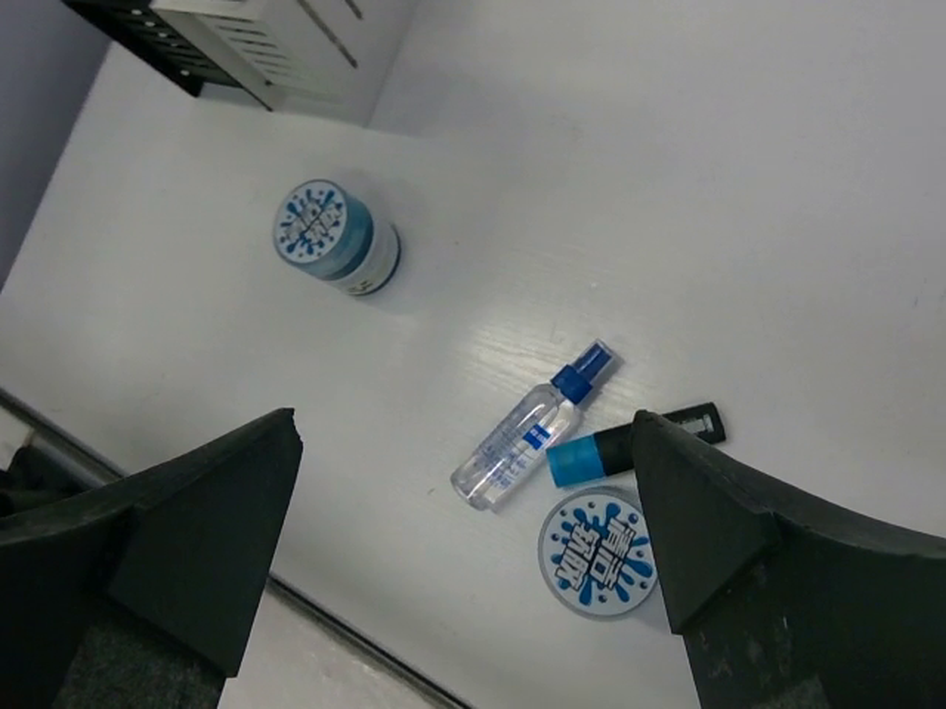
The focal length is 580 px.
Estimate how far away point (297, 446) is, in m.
0.153
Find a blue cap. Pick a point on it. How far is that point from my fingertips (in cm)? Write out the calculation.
Where the fingertips would meet: at (463, 425), depth ~ 14.9 cm
Blue cap: at (577, 377), depth ~ 35.2 cm
Forward = object depth - fingertip depth = 35.2 - 14.9 = 20.3 cm
Right of the fingertips ~ 6.1 cm
Down from the fingertips ~ -0.3 cm
Straight-line distance = sqrt(forward**2 + right**2 + down**2) = sqrt(20.3**2 + 6.1**2 + (-0.3)**2) = 21.2 cm
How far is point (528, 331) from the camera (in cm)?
39.4
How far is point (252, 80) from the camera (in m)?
0.490
